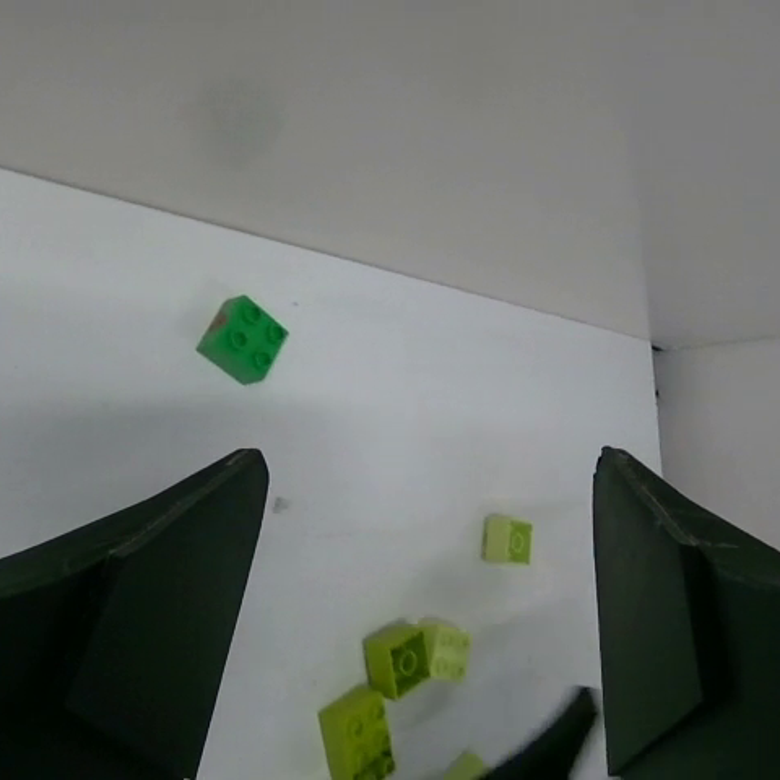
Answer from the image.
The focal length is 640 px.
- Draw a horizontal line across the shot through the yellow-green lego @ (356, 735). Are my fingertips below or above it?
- The fingertips appear above the yellow-green lego @ (356, 735) in the shot.
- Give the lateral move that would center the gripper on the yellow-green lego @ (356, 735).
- Estimate: 3.3 centimetres left.
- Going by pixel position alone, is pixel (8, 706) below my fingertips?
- Yes.
